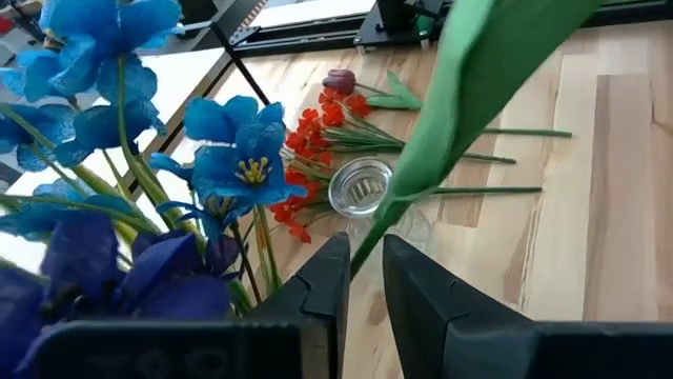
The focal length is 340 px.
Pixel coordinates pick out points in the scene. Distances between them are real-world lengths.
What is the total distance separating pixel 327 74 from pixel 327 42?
7.6cm

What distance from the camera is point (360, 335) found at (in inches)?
12.15

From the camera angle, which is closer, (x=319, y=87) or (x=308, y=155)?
(x=308, y=155)

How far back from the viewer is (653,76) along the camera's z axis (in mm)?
351

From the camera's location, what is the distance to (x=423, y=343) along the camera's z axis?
0.069 metres

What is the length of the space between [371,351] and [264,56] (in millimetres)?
587

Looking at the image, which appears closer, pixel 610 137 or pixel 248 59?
pixel 610 137

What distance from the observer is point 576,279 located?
273 millimetres

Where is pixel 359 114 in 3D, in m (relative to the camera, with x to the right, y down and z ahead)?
(0.028, -0.107, 0.469)

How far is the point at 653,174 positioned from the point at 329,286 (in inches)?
14.24

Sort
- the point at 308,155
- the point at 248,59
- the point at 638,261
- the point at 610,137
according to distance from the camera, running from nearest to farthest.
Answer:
the point at 638,261 → the point at 610,137 → the point at 308,155 → the point at 248,59

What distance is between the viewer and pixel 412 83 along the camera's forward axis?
18.80 inches

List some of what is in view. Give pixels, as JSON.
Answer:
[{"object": "broad leaf", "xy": [494, 53]}]

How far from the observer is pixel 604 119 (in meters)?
0.343

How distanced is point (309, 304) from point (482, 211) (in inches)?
12.19

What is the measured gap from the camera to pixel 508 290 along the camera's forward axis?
286 millimetres

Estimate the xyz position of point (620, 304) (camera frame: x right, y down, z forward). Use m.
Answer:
(0.212, 0.084, 0.253)

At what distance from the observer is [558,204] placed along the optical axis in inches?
12.26
